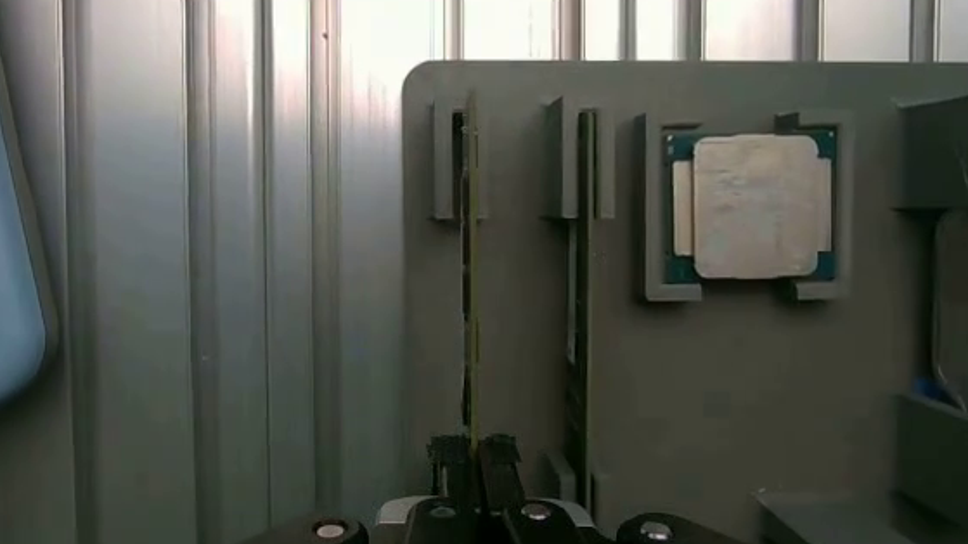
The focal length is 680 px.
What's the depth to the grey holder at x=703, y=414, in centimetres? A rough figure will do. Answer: 22cm
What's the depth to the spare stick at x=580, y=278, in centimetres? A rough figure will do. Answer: 20cm
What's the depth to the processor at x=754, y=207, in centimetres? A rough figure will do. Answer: 20cm
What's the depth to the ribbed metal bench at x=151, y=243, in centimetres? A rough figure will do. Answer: 22cm
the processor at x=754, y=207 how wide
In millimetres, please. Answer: 51mm
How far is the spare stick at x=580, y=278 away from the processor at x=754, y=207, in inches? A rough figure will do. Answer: 2in
